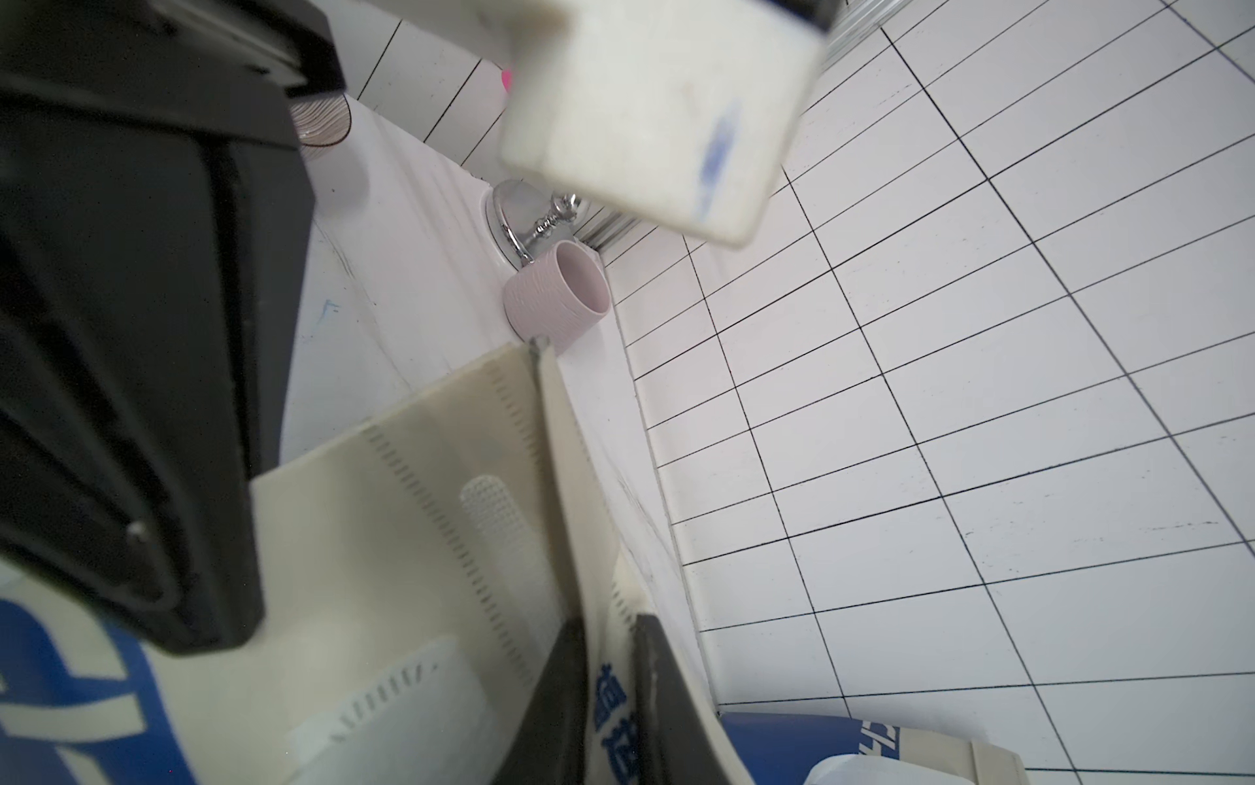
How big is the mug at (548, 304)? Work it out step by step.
Actual span: about 12.7 cm
Edge pixels: (516, 332), (599, 261)
Apparent span = sqrt((599 - 516)^2 + (332 - 261)^2) = 109 px
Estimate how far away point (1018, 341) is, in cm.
42.4
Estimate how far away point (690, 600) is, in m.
0.58
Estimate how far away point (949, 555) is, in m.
0.43
